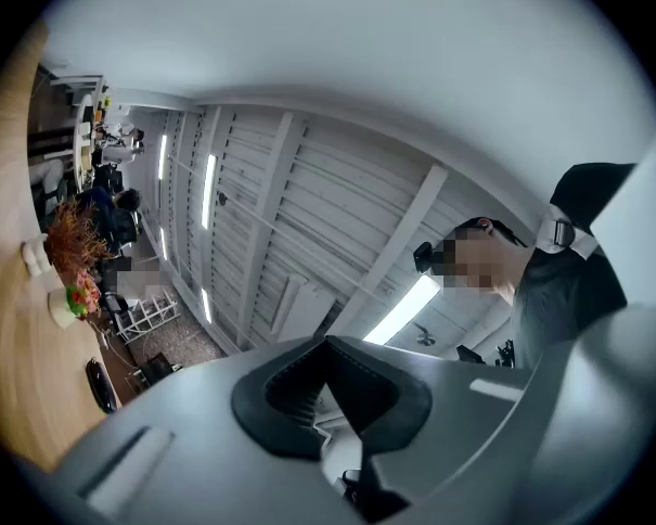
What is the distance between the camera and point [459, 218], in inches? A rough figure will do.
54

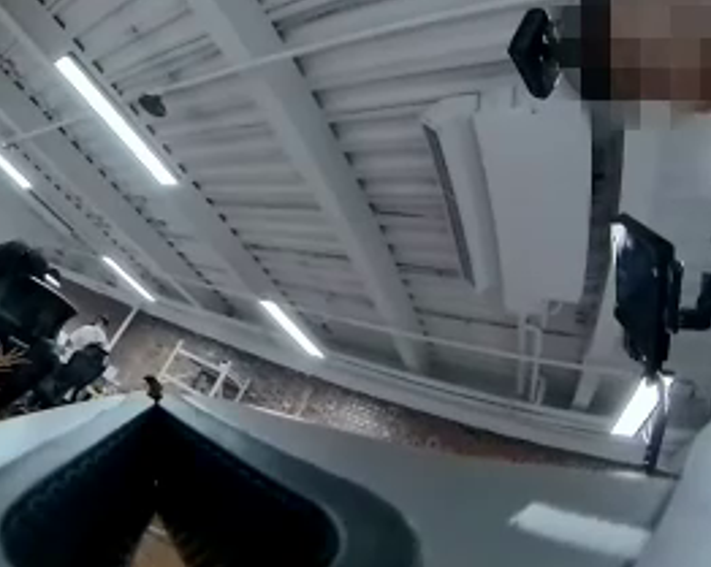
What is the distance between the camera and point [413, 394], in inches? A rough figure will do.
187

